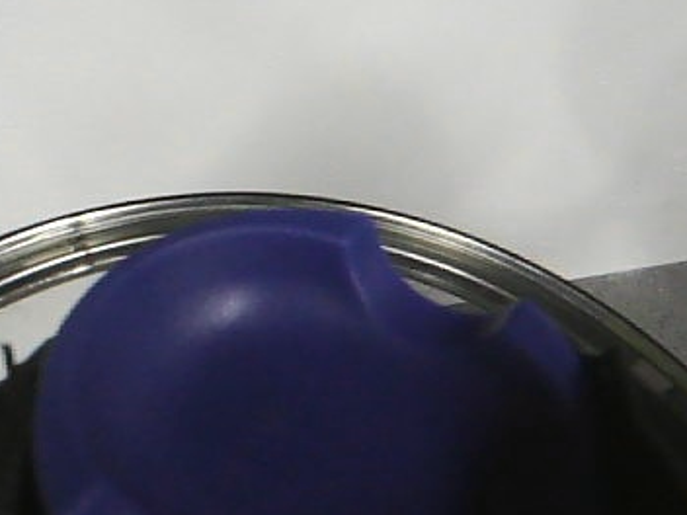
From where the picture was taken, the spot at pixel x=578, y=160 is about 503 millimetres away.
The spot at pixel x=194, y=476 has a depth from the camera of 95 millimetres.
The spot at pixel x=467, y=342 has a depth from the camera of 104 millimetres.
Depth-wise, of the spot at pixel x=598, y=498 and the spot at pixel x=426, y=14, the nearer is the spot at pixel x=598, y=498.
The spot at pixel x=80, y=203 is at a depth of 421 millimetres.
